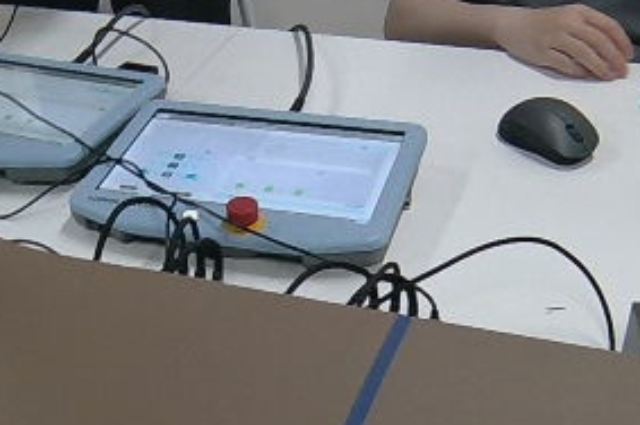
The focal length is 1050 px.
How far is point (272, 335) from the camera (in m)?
0.66
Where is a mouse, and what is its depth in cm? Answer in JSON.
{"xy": [546, 127], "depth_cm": 103.6}
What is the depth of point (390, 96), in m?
1.17
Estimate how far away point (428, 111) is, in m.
1.13
